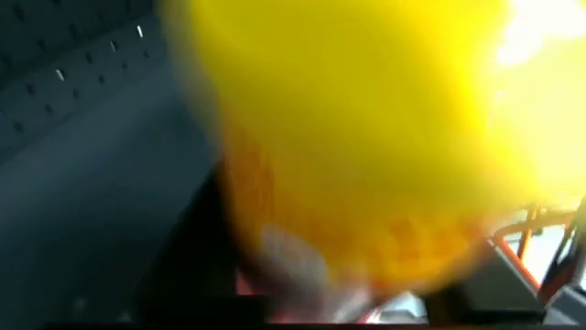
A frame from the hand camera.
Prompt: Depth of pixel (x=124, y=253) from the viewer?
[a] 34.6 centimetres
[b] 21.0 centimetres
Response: b

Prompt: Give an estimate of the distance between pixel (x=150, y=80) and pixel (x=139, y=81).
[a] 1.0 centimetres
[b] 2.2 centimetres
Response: a

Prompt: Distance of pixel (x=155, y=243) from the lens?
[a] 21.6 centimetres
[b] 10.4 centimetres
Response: a

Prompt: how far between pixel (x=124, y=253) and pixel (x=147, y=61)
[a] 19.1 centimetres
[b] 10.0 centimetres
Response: a

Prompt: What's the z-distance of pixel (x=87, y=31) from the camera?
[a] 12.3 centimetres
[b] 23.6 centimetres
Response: b

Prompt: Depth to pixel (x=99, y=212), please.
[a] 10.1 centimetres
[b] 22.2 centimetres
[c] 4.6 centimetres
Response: b

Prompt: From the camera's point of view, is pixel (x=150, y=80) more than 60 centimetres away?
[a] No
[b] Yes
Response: a

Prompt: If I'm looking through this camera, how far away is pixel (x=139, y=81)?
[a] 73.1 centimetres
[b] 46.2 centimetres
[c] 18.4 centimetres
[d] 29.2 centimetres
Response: d

